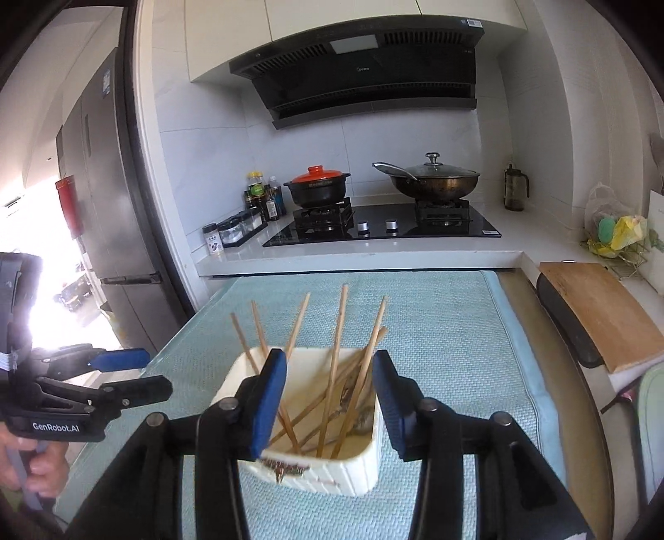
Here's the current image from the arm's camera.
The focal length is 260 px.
Q: Which one is farther, camera-wise: the point at 209,248 or the point at 208,464?
A: point at 209,248
Q: Which one is farther, camera-wise: the point at 159,322 or the point at 258,465?
A: point at 159,322
Q: Which one is farther, camera-wise: the point at 232,166 or the point at 378,108?
A: point at 232,166
Q: How far apart, point to point, are the point at 209,248 and the point at 378,108? In cm, please. Just the number.
A: 87.4
Q: How far does the point at 388,374 lie from the point of view of this shot? In cm, please. Just the number.
A: 10.2
Q: How far is the point at 159,322 from the point at 258,465? In cm, please. Just the number.
A: 110.8
